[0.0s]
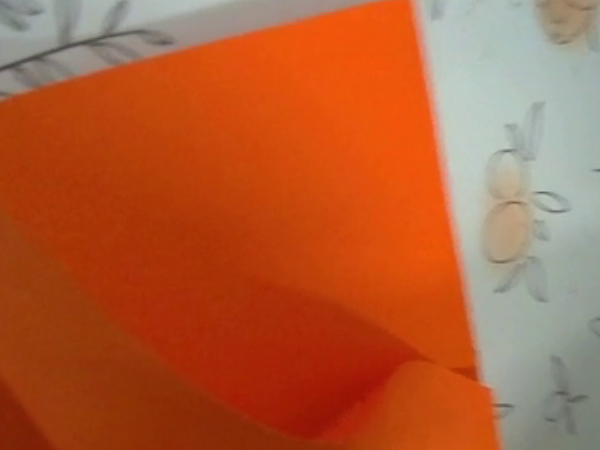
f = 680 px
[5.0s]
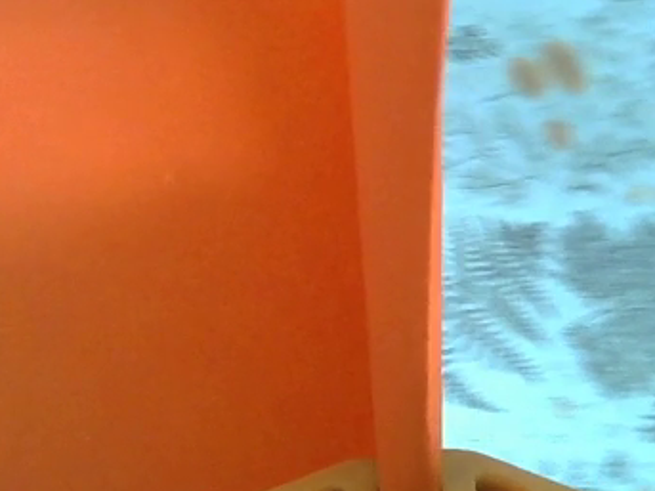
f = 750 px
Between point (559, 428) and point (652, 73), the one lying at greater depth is point (652, 73).
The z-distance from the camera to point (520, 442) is fourteen inches.
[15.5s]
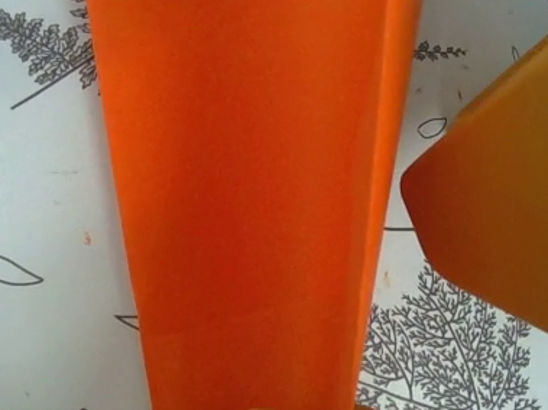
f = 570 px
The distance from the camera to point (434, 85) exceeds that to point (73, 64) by one inch.
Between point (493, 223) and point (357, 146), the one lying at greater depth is point (357, 146).
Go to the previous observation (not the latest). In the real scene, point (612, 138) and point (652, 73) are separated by four inches, point to point.
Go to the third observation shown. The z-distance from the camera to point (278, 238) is four inches.
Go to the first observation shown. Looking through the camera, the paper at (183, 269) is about three inches away.
